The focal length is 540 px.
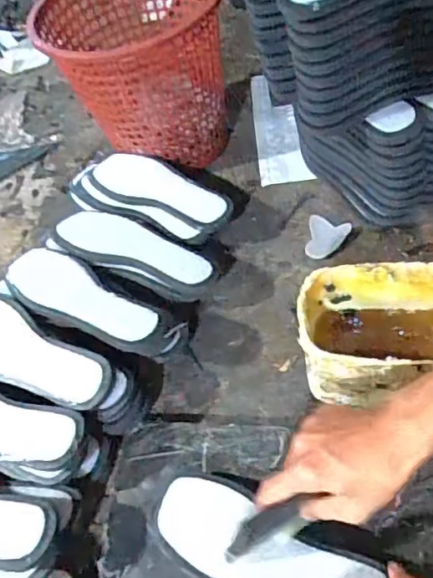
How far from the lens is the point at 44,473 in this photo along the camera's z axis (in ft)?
1.770

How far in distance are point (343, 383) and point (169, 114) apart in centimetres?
46.4

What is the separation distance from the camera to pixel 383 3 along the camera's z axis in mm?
531

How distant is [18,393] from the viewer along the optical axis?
1.961 feet

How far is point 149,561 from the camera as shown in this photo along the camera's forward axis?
52.0 centimetres

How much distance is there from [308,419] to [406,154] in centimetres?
36.4

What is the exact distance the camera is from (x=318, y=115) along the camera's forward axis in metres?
0.626

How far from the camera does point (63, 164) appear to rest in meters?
0.954

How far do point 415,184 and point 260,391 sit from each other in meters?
0.321

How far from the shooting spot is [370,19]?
540 millimetres

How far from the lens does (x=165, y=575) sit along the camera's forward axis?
509mm

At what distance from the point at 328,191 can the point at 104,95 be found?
329mm

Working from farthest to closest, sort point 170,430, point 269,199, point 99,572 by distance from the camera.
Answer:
point 269,199 → point 170,430 → point 99,572

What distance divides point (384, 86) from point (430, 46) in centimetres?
6.2

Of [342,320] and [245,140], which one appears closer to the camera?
[342,320]

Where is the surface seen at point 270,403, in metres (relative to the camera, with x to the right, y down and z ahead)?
(0.062, 0.128, 0.600)

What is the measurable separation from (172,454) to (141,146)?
448 millimetres

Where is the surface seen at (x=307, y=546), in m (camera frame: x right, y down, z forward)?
(0.082, 0.229, 0.474)

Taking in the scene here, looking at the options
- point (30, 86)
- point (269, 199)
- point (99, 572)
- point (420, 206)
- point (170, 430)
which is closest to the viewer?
point (99, 572)

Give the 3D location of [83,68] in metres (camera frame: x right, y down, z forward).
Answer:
(-0.162, -0.273, 0.694)

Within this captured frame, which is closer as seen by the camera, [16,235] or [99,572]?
[99,572]

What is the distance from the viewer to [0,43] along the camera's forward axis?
125.6 cm

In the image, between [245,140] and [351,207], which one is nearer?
[351,207]
